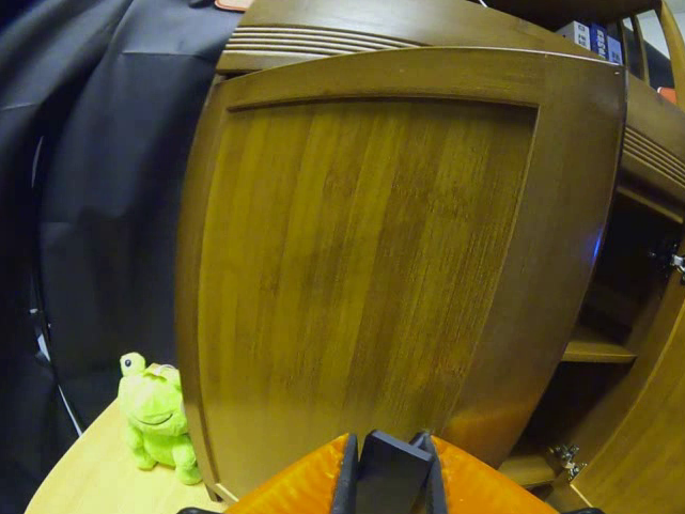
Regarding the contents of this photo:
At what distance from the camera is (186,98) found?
0.53 m

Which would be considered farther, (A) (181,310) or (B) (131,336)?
(B) (131,336)

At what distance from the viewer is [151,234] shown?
22.76 inches

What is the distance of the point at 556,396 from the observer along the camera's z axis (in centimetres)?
46.1

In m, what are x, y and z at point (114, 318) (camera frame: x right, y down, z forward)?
(-0.469, 0.126, 0.574)

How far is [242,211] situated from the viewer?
0.22m

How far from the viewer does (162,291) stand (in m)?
0.62

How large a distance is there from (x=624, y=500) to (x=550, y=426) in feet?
0.77

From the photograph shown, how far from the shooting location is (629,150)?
9.09 inches

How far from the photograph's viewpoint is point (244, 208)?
21.6cm

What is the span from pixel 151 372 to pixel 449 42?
570mm

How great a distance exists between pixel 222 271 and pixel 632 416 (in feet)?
1.65

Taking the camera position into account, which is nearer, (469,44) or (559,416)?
(469,44)

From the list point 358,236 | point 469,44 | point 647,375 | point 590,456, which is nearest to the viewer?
point 358,236

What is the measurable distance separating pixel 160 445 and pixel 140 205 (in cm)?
46.0

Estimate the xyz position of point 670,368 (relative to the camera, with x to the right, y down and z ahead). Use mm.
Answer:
(379, 139, 239)

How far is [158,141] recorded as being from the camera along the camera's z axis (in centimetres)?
52.6
